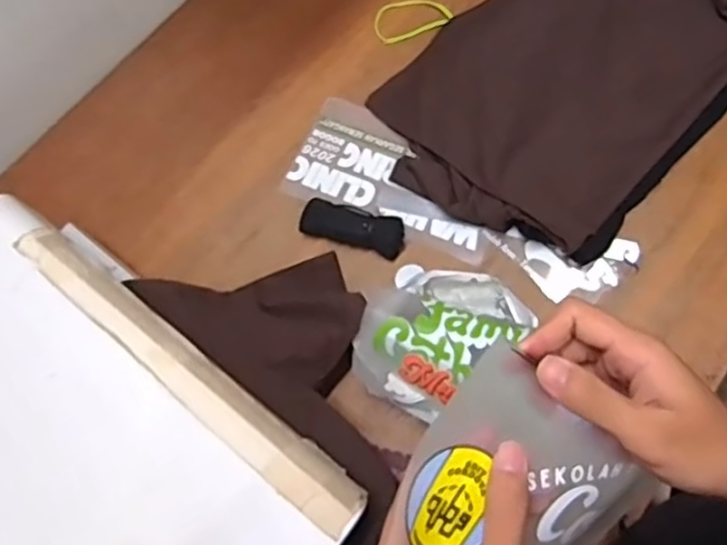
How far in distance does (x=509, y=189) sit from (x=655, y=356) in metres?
0.498

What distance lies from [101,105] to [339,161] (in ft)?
1.206

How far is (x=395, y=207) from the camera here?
33.86 inches

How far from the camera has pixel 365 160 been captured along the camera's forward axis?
89.1 cm

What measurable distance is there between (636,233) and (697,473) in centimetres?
53.0

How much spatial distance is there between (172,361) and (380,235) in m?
0.279

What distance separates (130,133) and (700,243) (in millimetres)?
780

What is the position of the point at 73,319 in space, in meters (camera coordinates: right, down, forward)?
(-0.261, 0.038, 0.707)

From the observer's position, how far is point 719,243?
761 mm

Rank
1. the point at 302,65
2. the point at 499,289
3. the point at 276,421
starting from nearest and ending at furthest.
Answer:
1. the point at 276,421
2. the point at 499,289
3. the point at 302,65

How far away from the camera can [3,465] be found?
0.694 metres

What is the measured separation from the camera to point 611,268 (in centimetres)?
78.4

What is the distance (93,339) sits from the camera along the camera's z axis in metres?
0.697

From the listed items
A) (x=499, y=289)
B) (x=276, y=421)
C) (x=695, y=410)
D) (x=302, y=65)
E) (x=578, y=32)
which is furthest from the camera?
(x=302, y=65)

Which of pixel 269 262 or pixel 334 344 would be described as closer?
pixel 334 344

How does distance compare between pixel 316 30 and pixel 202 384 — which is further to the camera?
pixel 316 30

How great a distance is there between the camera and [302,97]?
37.16 inches

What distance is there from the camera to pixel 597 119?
2.713 feet

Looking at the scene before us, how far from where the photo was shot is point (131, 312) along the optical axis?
71.4cm

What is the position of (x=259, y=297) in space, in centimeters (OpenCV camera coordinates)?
(-11.7, 2.6, 86.1)

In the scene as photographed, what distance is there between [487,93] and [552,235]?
22.6cm

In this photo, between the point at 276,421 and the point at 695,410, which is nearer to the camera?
the point at 695,410

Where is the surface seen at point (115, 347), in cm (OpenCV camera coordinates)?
(-22.0, 6.4, 69.2)
